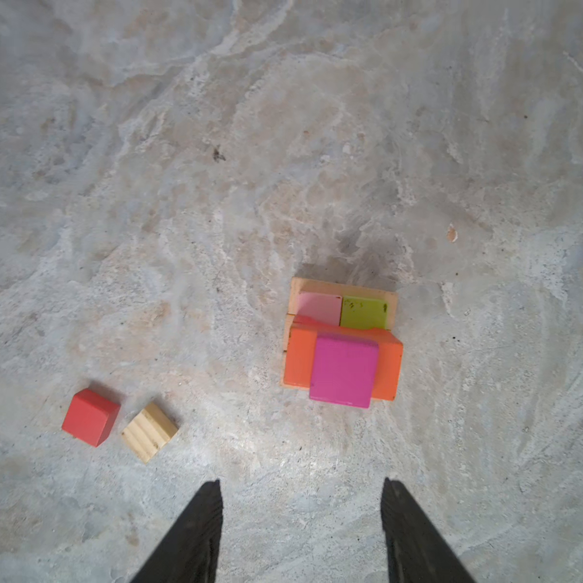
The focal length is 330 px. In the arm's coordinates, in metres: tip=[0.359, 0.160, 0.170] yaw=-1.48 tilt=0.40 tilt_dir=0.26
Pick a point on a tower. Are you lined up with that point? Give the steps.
Tower: pixel (298, 358)
Where the gripper would land: (311, 368)
Error right in the image ≈ -0.006 m
Error up in the image ≈ 0.023 m
Image right, in the arm's axes = (cos(yaw), sin(yaw)) = (cos(-1.48), sin(-1.48)) = (0.091, -0.996)
Image up, in the arm's axes = (-sin(yaw), cos(yaw)) = (0.996, 0.091)
Move = error right × image right + error up × image up = -0.006 × (0.091, -0.996) + 0.023 × (0.996, 0.091) = (0.022, 0.008) m
Goal = tip + move = (0.359, 0.160) + (0.022, 0.008) = (0.381, 0.168) m
Length of the move = √(0.022² + 0.008²) = 0.023 m
Lined up (within 0.02 m)? 0.023 ≥ 0.02, so no
